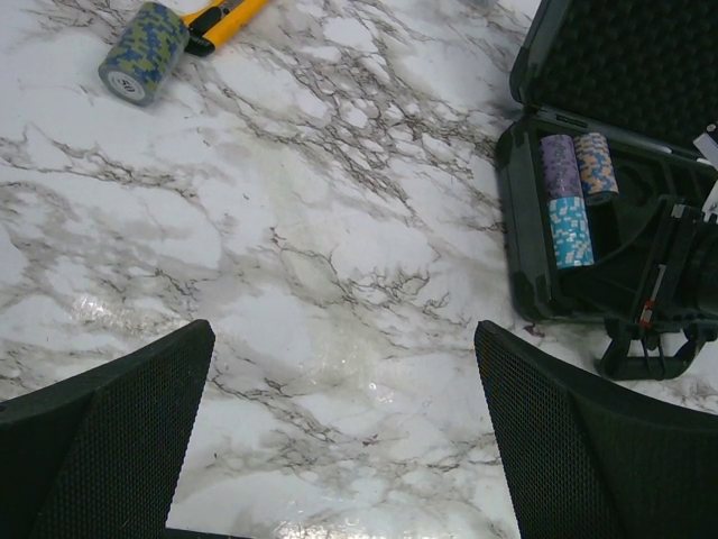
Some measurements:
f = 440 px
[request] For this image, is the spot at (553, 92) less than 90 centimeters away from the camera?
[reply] Yes
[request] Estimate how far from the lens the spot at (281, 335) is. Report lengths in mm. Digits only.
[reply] 339
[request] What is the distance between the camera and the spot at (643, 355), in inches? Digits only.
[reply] 18.5
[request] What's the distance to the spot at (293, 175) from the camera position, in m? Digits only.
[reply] 0.378
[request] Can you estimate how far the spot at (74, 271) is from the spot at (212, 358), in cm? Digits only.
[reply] 10.9
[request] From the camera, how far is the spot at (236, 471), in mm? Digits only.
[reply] 302
